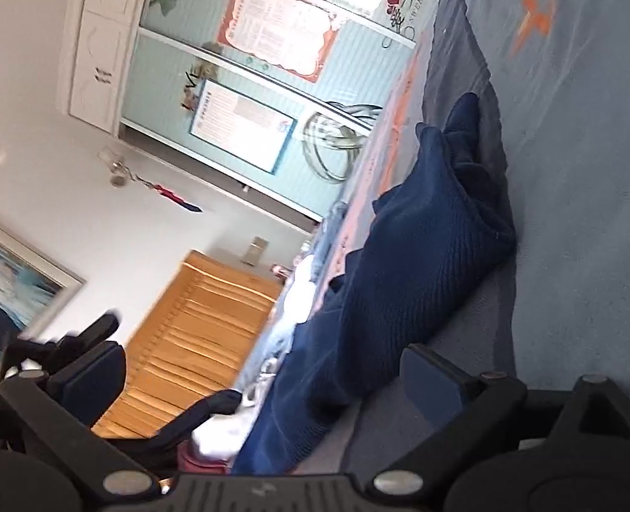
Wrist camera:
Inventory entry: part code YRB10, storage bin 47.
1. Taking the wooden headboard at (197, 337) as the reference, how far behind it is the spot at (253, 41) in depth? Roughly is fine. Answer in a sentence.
Along the optical axis, the spot at (253, 41) is offset behind the wooden headboard at (197, 337) by 0.4 metres.
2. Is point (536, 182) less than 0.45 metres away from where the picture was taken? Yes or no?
Yes.
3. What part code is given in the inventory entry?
YRB10
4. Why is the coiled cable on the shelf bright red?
It isn't red; the coil is greyish.
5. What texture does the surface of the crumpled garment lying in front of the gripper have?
It has a fine ribbed, knitted-looking texture.
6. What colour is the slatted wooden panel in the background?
The slatted panel is a warm orange-brown.
